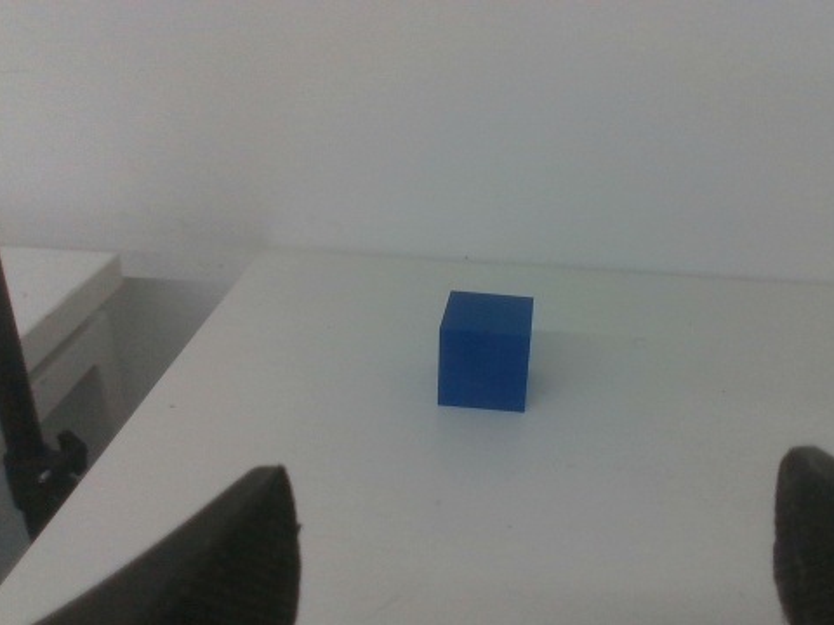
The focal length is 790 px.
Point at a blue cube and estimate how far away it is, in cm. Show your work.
Pixel: (485, 349)
Edges: (479, 409), (488, 293)
Apparent size = √((488 - 479)² + (409 - 293)²) = 116 px
Real size ≈ 6.9 cm
Depth = focal length × real size / apparent size = 790 × 6.9 / 116 = 47.0 cm
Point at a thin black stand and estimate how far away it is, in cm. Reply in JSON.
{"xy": [6, 382], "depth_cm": 43.7}
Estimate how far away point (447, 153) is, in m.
0.606
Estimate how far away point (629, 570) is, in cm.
35.4
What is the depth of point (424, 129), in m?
0.598
